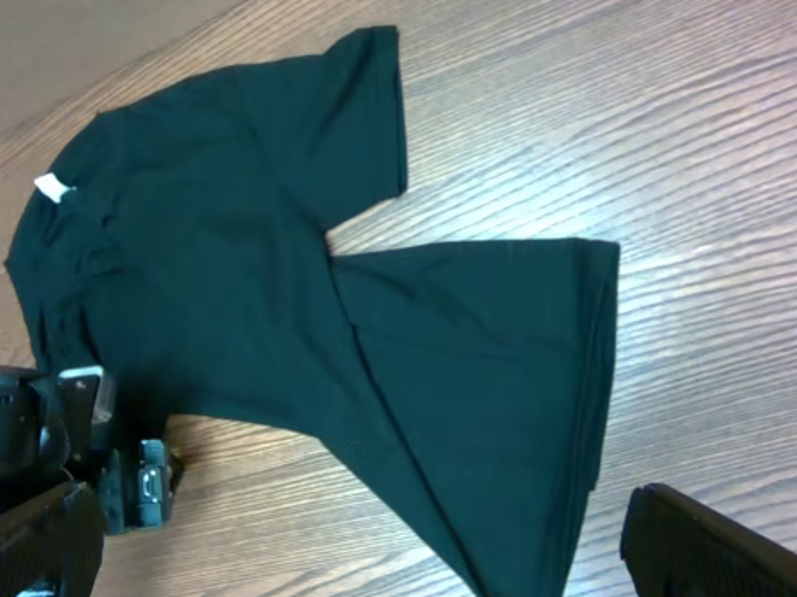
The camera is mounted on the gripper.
The camera sees the fabric at (x=423, y=352) at a depth of 461 mm.
In the left-right direction, the fabric at (x=423, y=352) is displaced from the claw by 48 mm to the right.
